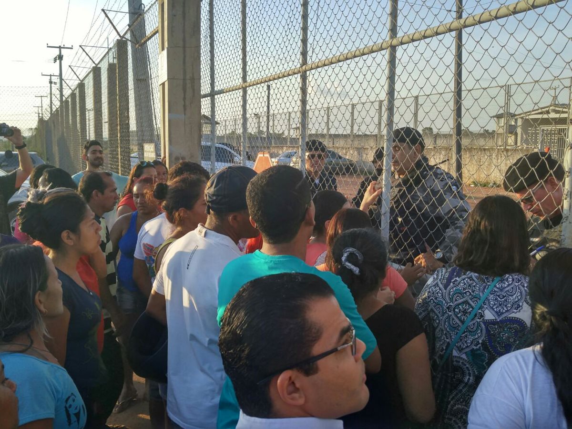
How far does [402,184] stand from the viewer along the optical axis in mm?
3289

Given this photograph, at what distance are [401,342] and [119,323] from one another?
2.24 meters

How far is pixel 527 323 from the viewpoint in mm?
2041

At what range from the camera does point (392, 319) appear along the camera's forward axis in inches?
81.1

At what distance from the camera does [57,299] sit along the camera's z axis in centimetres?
219

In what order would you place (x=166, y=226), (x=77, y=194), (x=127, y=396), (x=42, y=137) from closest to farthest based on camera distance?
(x=77, y=194) < (x=166, y=226) < (x=127, y=396) < (x=42, y=137)

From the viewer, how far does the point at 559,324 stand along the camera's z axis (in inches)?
61.5

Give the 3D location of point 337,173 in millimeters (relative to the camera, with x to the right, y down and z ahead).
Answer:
(418, -333, 4207)

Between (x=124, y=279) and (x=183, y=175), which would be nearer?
(x=183, y=175)

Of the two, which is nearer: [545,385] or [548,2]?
[545,385]

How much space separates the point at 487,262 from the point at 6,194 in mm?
5226

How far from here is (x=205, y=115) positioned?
623 centimetres

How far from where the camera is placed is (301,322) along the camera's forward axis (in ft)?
4.23

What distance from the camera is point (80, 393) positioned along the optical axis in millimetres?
2561

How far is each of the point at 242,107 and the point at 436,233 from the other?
7.90 feet

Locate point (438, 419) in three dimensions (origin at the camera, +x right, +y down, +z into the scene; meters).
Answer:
(0.65, 0.88, 2.22)

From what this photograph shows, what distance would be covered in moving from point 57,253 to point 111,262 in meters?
1.02

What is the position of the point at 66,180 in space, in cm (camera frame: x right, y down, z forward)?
(-191, -29, 454)

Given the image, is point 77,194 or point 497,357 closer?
point 497,357

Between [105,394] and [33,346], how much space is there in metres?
0.90

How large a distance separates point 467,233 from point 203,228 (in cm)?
114

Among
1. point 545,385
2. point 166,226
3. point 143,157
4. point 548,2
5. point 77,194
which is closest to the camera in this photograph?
point 545,385

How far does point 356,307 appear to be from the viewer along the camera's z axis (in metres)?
1.93
